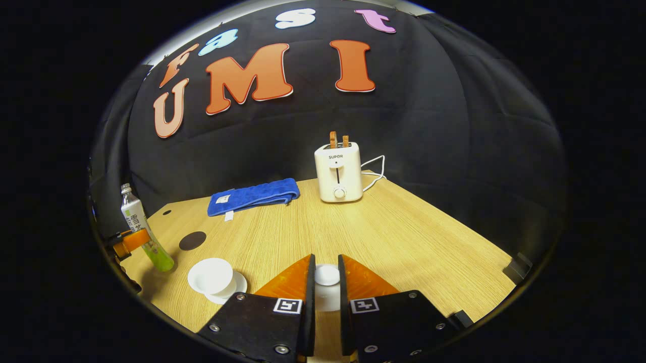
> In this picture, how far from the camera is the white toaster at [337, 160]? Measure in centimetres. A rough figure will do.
41 centimetres.
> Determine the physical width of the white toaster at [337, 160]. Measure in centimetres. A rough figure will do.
12 centimetres.
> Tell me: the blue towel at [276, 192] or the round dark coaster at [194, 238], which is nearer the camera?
The round dark coaster.
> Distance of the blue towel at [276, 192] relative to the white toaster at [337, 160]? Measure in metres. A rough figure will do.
0.25 metres.
